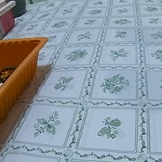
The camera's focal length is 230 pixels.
### Which of these two is further from the camera: the point at (7,133), the tablecloth seen at (138,82)?
the tablecloth seen at (138,82)

### Which one is more in the foreground, the point at (17,97) or the point at (153,133)?
the point at (153,133)

### What's the distance to the point at (140,84) from the camera position?
approx. 37.3 cm

### Range to the point at (32,149)?
approx. 28.1 cm

### What's the depth of the point at (9,142) in this frame?
approx. 29.7 cm

### Where along the depth axis is the point at (155,99), counting from the camera?
approx. 33.8 cm

### How distant is the point at (155,99) from the tablecloth seen at (138,82)?
approx. 5.2 cm

